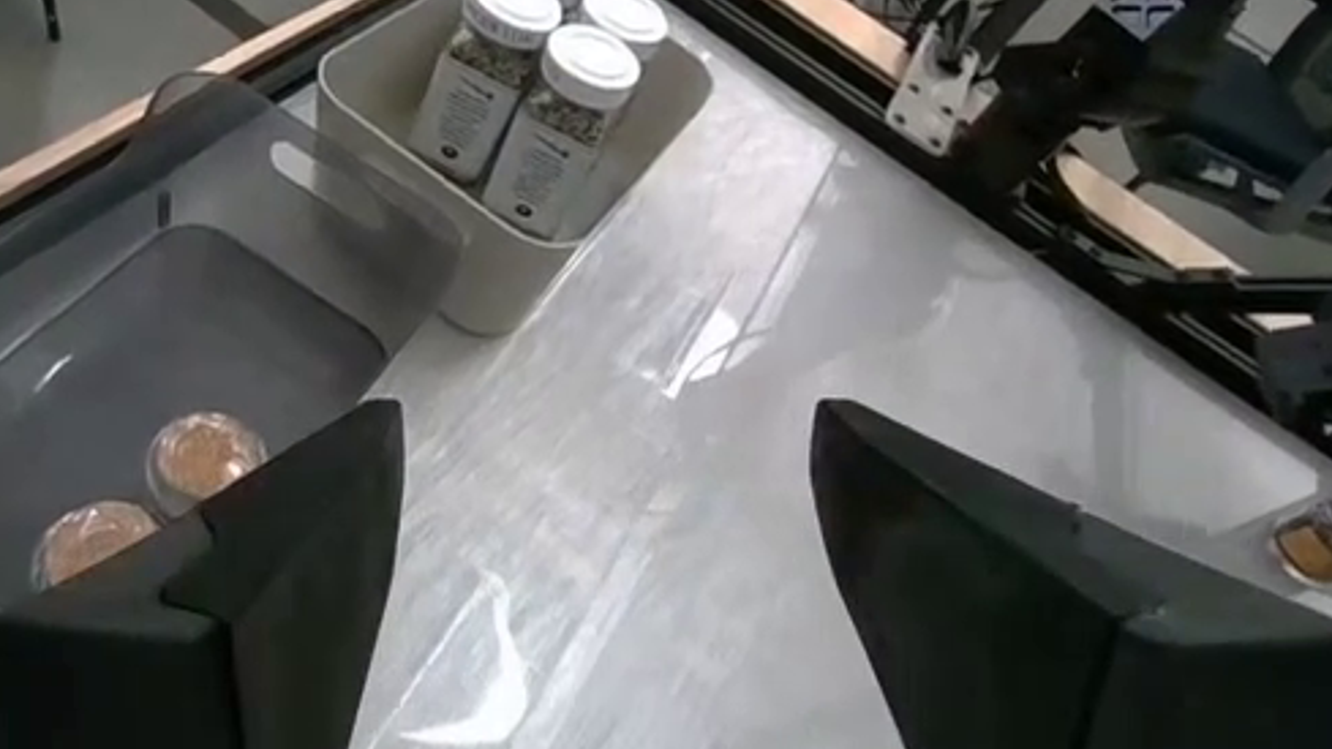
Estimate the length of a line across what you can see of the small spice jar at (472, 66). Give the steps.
Actual size ≈ 4.1 cm
Opposite edges: (443, 52), (520, 91)
Size in pixels = √((520 − 443)² + (91 − 52)²) = 86 px
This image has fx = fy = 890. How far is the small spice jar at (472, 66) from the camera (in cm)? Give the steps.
Depth = focal length × actual size / size in pixels = 890 × 4.1 / 86 = 42.4 cm
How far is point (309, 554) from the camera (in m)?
0.071
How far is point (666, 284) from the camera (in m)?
0.487
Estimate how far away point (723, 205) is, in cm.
54.4
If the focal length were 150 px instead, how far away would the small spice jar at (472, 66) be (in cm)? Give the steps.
Depth = focal length × actual size / size in pixels = 150 × 4.1 / 86 = 7.2 cm
